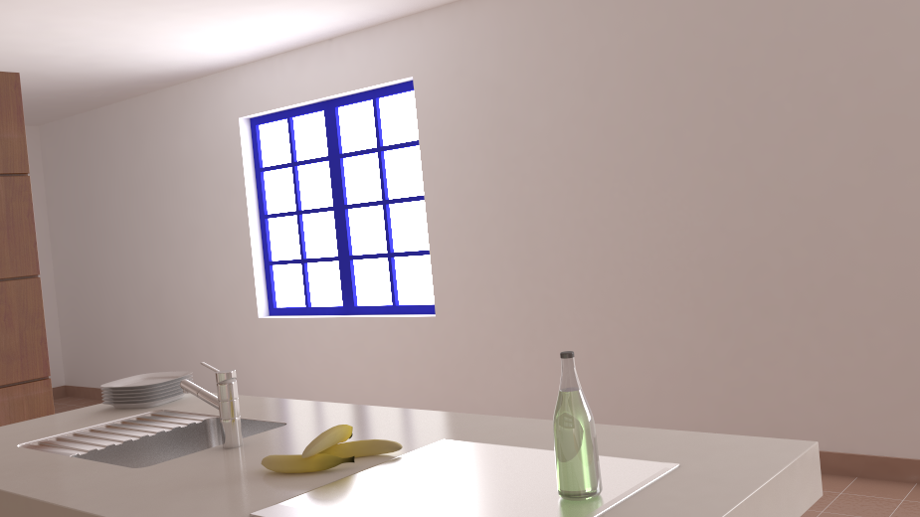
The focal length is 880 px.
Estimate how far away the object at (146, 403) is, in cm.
268.1
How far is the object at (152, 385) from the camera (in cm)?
268.0
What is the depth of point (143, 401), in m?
2.67
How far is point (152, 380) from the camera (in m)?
2.67
